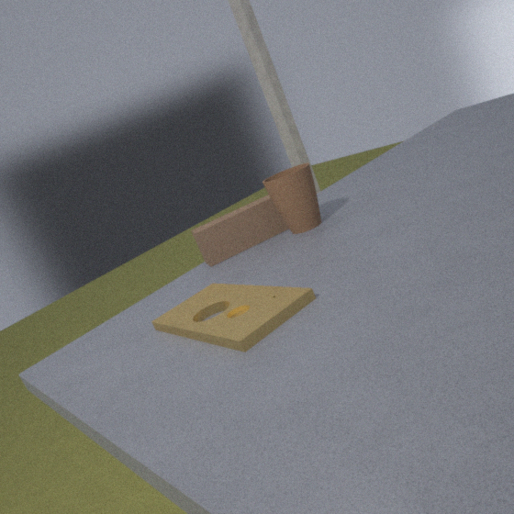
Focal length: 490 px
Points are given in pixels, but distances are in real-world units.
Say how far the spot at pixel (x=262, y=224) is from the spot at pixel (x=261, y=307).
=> 358 mm
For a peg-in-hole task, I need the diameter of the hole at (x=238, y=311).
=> 29 mm
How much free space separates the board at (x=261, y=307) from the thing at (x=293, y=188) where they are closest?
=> 195 mm
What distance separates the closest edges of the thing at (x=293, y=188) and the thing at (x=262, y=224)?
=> 8 mm
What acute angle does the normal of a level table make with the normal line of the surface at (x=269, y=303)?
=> 0°
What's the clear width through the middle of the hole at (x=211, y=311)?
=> 50 mm
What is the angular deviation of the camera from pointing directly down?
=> 75°
